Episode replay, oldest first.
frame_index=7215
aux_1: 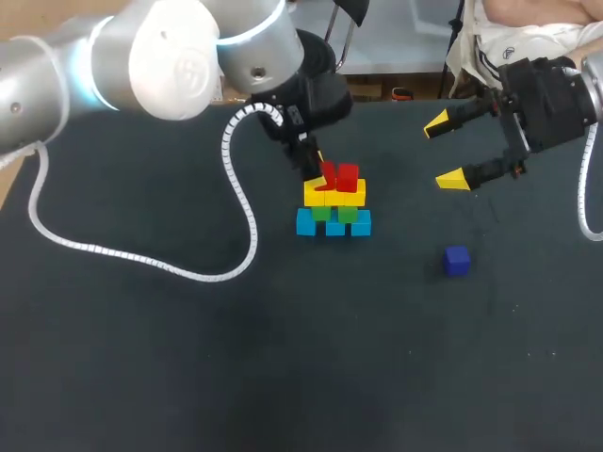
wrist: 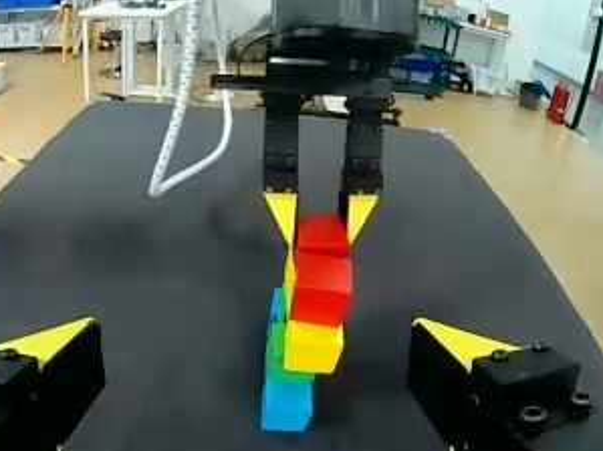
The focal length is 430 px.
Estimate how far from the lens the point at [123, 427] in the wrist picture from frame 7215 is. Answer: 245 mm
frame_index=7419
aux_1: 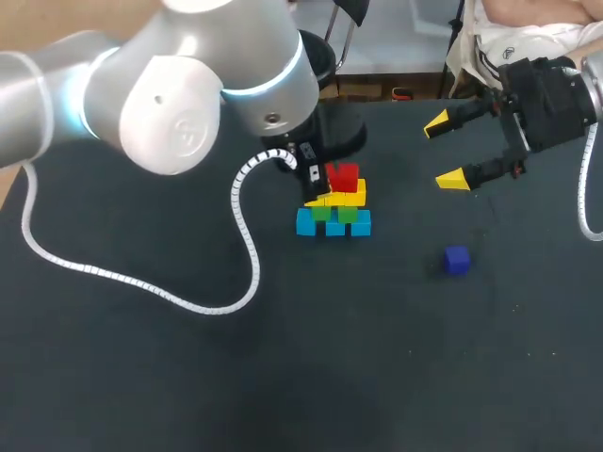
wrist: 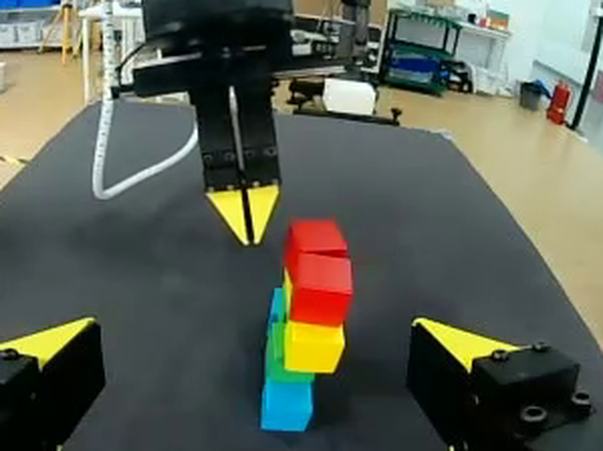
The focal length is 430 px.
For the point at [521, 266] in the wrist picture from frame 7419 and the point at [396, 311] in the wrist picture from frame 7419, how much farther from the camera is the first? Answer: 79 mm
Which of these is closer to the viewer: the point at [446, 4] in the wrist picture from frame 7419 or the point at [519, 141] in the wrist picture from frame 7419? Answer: the point at [519, 141] in the wrist picture from frame 7419
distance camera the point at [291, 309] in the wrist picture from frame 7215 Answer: 235 mm
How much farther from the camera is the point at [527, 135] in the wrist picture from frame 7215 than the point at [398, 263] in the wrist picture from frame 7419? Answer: 2852 mm
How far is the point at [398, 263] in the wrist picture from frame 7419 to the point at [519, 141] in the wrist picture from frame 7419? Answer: 3246 mm
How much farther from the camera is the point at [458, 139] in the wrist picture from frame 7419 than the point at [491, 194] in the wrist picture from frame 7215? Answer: 2337 mm
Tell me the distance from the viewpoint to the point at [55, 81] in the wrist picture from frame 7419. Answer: 2968 mm
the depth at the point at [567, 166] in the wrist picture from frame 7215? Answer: 2863 mm
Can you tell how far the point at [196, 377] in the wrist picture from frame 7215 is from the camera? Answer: 293 mm
